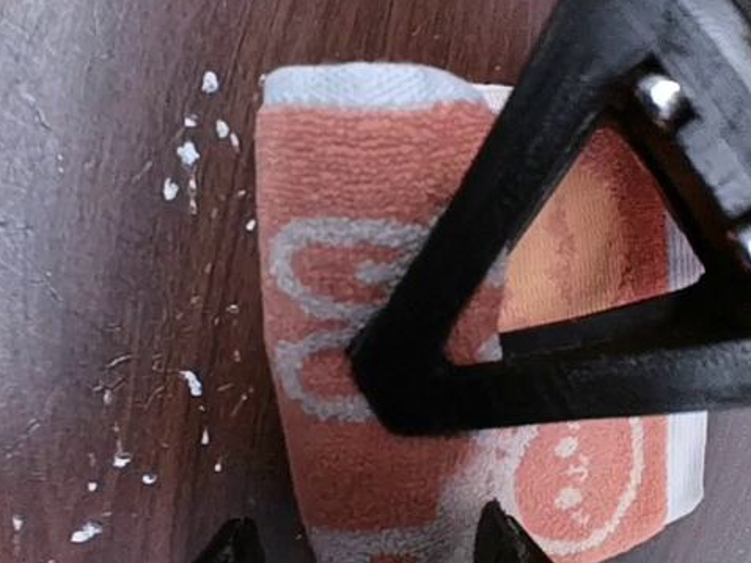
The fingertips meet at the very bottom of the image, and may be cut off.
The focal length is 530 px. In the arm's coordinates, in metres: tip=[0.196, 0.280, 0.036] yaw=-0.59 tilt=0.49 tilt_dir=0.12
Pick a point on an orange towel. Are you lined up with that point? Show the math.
Orange towel: at (365, 145)
Where the gripper would land: (365, 538)
Offset right in the picture ≈ 0.004 m
Offset up in the picture ≈ 0.074 m
Picture right, in the arm's axes = (cos(yaw), sin(yaw)) = (cos(-0.59), sin(-0.59)) = (0.831, -0.556)
Picture up, in the arm's axes = (-sin(yaw), cos(yaw)) = (0.556, 0.831)
Move = offset right × picture right + offset up × picture up = 0.004 × (0.831, -0.556) + 0.074 × (0.556, 0.831) = (0.044, 0.059) m
Goal = tip + move = (0.196, 0.280) + (0.044, 0.059) = (0.240, 0.339) m
Length of the move = √(0.044² + 0.059²) = 0.074 m
Lined up (within 0.02 m)? 0.074 ≥ 0.02, so no
